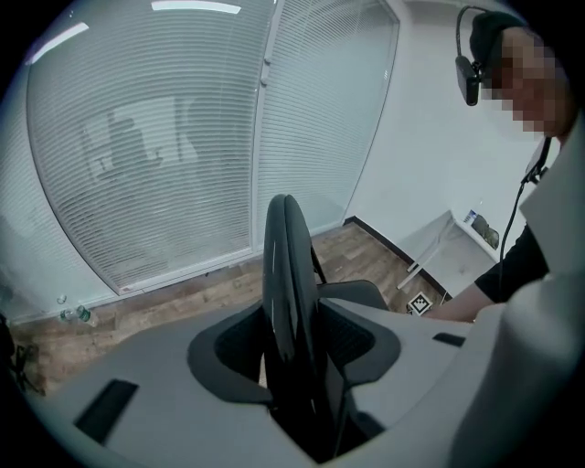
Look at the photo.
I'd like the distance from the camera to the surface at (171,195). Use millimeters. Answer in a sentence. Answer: Looking through the camera, the surface at (171,195) is about 504 millimeters away.
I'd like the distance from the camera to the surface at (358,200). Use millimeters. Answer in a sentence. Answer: Looking through the camera, the surface at (358,200) is about 1575 millimeters away.
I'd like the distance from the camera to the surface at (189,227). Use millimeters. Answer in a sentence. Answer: Looking through the camera, the surface at (189,227) is about 651 millimeters away.
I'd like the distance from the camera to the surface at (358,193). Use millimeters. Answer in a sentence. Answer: Looking through the camera, the surface at (358,193) is about 1476 millimeters away.
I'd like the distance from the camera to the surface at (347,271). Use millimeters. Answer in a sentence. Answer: Looking through the camera, the surface at (347,271) is about 1137 millimeters away.
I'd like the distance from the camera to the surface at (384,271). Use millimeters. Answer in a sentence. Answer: Looking through the camera, the surface at (384,271) is about 1203 millimeters away.
